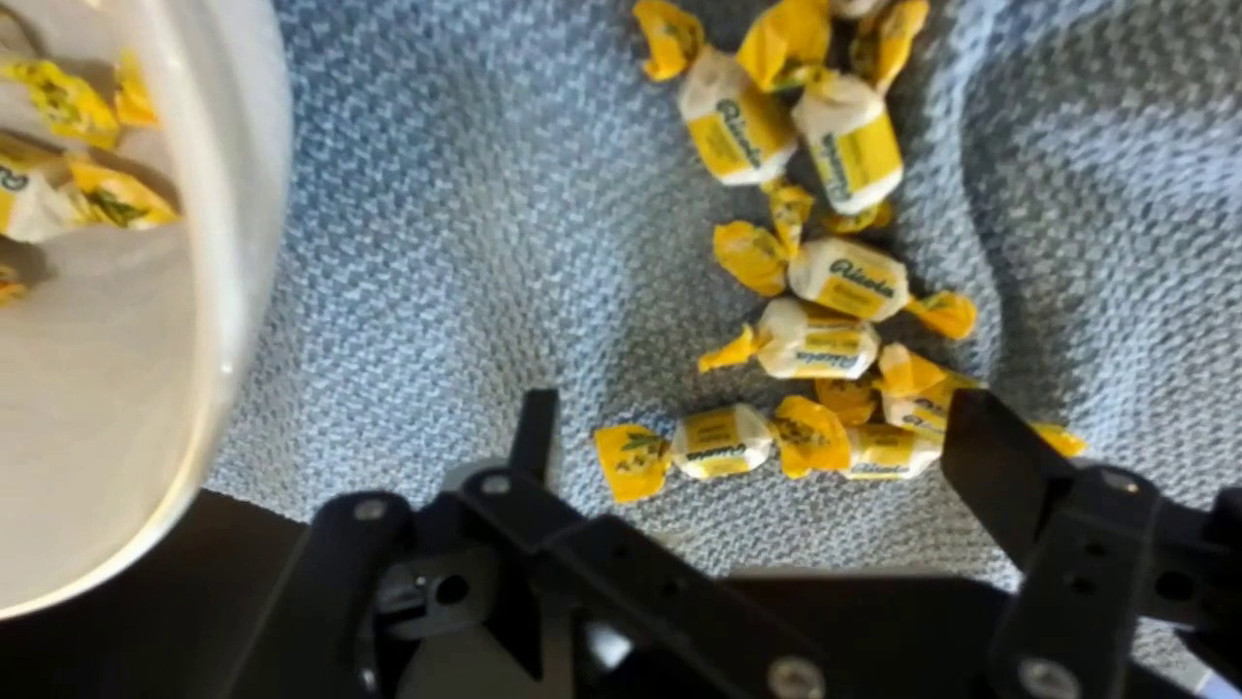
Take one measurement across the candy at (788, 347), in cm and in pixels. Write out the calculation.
Actual size ≈ 1.8 cm
Edges: (787, 378), (792, 299)
Apparent size = √((792 − 787)² + (378 − 299)²) = 79 px
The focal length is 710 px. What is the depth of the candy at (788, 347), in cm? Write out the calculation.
Depth = focal length × actual size / apparent size = 710 × 1.8 / 79 = 16.2 cm
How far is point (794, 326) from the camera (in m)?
0.152
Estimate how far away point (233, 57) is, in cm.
8.5
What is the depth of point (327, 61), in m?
0.137
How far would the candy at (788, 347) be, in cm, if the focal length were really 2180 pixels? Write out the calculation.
Depth = focal length × actual size / apparent size = 2180 × 1.8 / 79 = 49.7 cm
